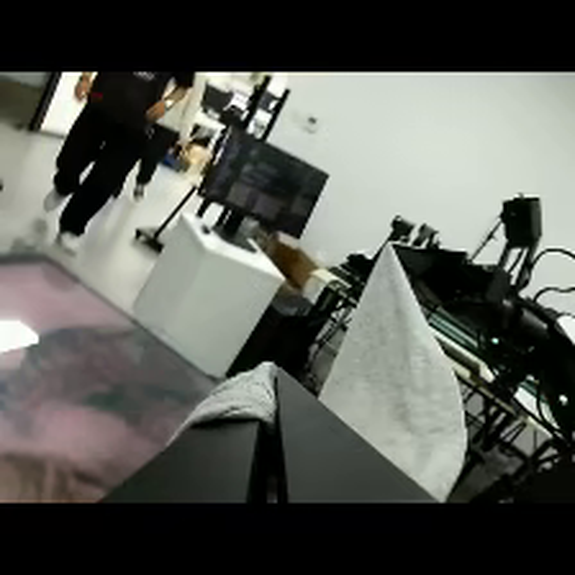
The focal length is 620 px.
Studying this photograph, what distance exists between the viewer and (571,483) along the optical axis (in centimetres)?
176.6

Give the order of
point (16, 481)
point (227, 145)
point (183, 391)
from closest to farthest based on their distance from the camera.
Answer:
point (16, 481), point (183, 391), point (227, 145)

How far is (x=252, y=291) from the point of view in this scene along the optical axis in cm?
262.2

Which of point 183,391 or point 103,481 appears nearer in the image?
point 103,481

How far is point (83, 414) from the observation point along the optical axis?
960 mm

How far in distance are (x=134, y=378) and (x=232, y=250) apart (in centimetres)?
152.8

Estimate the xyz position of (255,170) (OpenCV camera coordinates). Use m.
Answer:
(-0.053, -0.528, 2.568)

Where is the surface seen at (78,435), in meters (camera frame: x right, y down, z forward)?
(-0.281, 0.204, 0.912)

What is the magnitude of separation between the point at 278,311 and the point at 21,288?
1.632 meters

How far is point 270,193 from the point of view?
268.1 centimetres

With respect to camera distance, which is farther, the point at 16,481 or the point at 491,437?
the point at 491,437

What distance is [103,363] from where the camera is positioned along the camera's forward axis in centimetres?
112.4

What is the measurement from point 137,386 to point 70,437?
23.1cm

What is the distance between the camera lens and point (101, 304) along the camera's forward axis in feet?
4.355

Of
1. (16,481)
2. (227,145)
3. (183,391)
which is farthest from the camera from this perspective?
(227,145)

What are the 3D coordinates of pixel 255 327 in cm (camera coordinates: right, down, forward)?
(-5.7, 13.5, 278.3)

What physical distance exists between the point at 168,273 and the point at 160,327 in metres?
0.240

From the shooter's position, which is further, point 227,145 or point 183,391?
point 227,145

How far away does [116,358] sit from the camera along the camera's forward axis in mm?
1166

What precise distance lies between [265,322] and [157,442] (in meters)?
1.777

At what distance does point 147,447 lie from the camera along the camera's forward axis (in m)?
0.975

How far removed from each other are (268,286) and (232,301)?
0.175m

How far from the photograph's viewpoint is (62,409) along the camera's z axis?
3.096 feet
